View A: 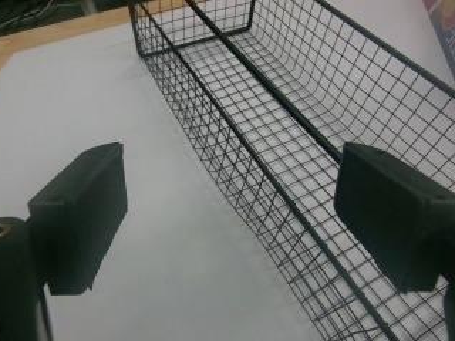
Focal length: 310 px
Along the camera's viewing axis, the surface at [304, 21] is 40.7cm out.
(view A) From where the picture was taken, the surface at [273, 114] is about 30.4cm away.
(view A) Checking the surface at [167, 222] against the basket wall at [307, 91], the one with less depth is the surface at [167, 222].
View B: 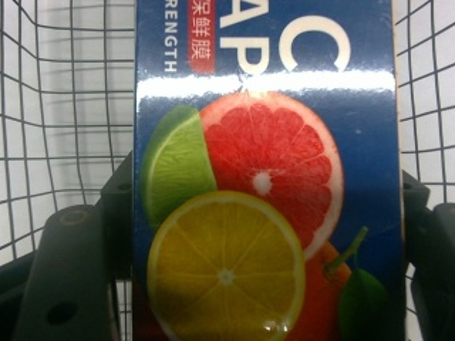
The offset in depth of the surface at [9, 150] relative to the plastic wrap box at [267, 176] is 7.4cm.
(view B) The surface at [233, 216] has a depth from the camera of 5.6cm.
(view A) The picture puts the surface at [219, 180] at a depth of 25.8cm.
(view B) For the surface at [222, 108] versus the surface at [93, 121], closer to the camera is the surface at [222, 108].
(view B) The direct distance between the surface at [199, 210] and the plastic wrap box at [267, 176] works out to 1.4cm.
